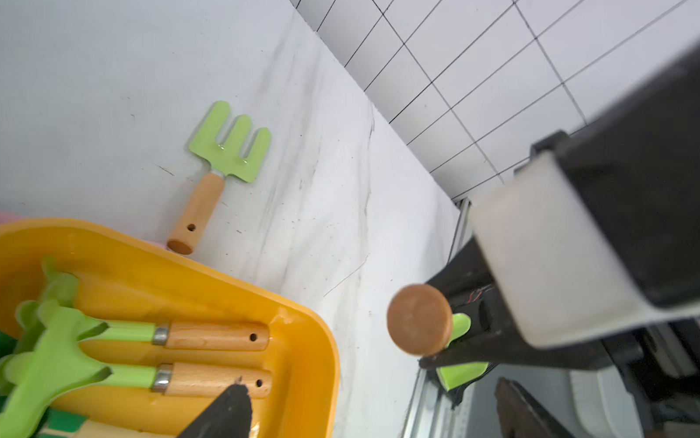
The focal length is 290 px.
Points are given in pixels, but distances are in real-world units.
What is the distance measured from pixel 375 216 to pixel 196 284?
0.29 m

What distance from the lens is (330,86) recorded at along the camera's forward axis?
52.0cm

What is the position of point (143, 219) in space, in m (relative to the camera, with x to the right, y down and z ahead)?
(-0.180, 0.001, 0.267)

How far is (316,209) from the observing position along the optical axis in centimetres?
39.2

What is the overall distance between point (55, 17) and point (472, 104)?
0.56 m

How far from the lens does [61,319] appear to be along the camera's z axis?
0.20 m

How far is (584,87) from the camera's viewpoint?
1.520 feet

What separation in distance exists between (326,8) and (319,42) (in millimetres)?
72

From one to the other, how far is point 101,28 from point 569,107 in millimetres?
644

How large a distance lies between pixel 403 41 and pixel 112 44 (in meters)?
0.43

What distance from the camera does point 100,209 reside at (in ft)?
0.82

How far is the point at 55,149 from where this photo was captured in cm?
24.8

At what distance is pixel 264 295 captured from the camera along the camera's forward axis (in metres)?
0.24

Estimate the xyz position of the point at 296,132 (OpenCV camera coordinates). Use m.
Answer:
(-0.074, -0.114, 0.422)

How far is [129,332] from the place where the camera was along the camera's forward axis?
0.22 m

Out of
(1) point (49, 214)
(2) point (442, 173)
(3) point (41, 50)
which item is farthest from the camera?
(2) point (442, 173)

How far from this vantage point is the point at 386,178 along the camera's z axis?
525 mm

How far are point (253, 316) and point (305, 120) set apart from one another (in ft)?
0.93

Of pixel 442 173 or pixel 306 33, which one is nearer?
pixel 306 33

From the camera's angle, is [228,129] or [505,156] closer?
[228,129]

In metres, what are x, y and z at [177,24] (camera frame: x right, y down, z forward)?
(-0.203, -0.216, 0.366)

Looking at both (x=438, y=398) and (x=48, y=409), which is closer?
(x=48, y=409)

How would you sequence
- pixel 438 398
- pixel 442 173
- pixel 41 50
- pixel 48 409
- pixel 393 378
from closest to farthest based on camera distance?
pixel 48 409
pixel 41 50
pixel 393 378
pixel 438 398
pixel 442 173
